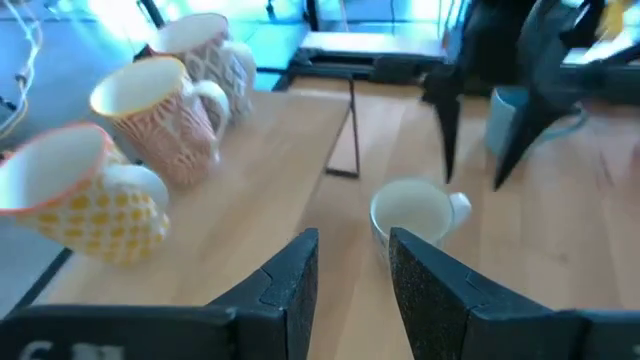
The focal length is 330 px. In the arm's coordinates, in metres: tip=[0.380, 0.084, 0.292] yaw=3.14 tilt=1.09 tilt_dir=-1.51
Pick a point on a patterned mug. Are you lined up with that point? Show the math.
Patterned mug: at (83, 196)
Where the gripper would land if it went straight down: below the image
Error right in the image ≈ -0.179 m
Error up in the image ≈ 0.080 m
Image right, in the arm's axes = (cos(yaw), sin(yaw)) = (cos(3.14), sin(3.14)) = (-1.000, 0.002)
Image up, in the arm's axes = (-sin(yaw), cos(yaw)) = (-0.002, -1.000)
Move = error right × image right + error up × image up = -0.179 × (-1.000, 0.002) + 0.080 × (-0.002, -1.000) = (0.179, -0.080) m
Target = tip + move = (0.380, 0.084) + (0.179, -0.080) = (0.559, 0.004) m
Length of the move = √(0.179² + (-0.080)²) = 0.196 m
Lined up (within 0.02 m)? 0.196 ≥ 0.02, so no
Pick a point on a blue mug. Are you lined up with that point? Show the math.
Blue mug: at (505, 104)
Where the gripper would land if it went straight down: below the image
Error right in the image ≈ 0.212 m
Error up in the image ≈ 0.303 m
Image right, in the arm's axes = (cos(yaw), sin(yaw)) = (cos(3.14), sin(3.14)) = (-1.000, 0.002)
Image up, in the arm's axes = (-sin(yaw), cos(yaw)) = (-0.002, -1.000)
Move = error right × image right + error up × image up = 0.212 × (-1.000, 0.002) + 0.303 × (-0.002, -1.000) = (-0.213, -0.303) m
Target = tip + move = (0.380, 0.084) + (-0.213, -0.303) = (0.167, -0.219) m
Length of the move = √((-0.213)² + (-0.303)²) = 0.370 m
Lined up (within 0.02 m)? 0.370 ≥ 0.02, so no
